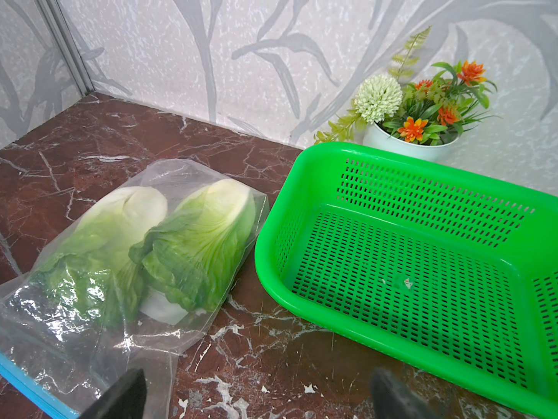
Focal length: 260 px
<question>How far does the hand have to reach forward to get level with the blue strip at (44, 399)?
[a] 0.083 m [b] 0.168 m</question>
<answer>a</answer>
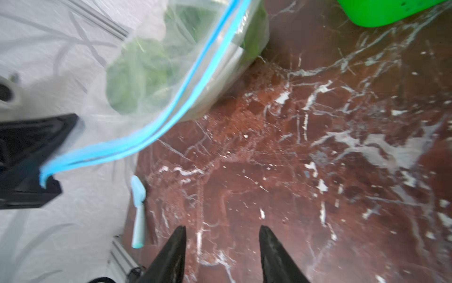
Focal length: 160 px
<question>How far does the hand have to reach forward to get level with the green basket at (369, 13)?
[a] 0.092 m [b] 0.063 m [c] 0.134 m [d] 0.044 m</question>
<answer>c</answer>
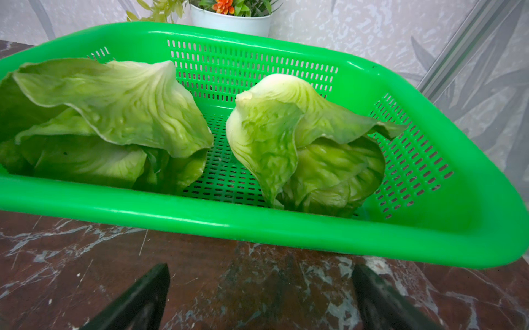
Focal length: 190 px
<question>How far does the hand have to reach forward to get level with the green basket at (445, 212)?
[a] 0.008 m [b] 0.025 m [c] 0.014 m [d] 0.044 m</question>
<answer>d</answer>
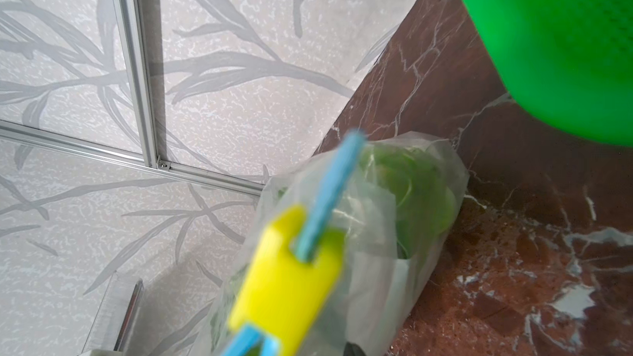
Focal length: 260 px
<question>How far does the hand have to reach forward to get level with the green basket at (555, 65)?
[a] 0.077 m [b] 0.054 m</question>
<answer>b</answer>
